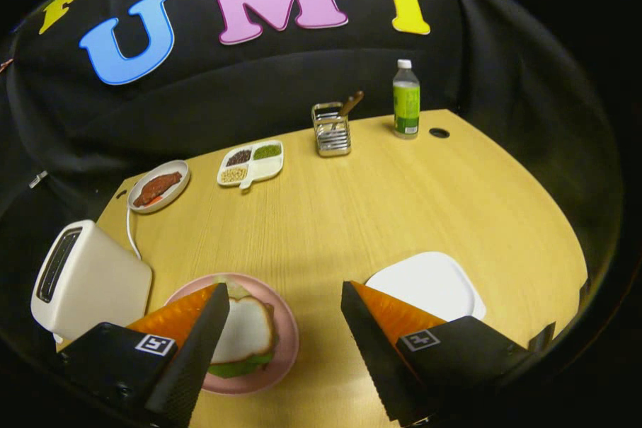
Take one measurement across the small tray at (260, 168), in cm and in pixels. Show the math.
True size: about 16.1 cm
Edge pixels: (217, 174), (283, 157)
Apparent size = sqrt((283 - 217)^2 + (174 - 157)^2) = 68 px
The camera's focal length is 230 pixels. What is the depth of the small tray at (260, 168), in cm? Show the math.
Distance = focal length * true size / apparent size = 230 * 16.1 / 68 = 54.5 cm
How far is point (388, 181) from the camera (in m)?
0.40
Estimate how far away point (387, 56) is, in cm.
53.1
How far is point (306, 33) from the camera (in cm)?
47.6
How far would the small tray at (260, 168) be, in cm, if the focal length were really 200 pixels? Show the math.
Distance = focal length * true size / apparent size = 200 * 16.1 / 68 = 47.4 cm
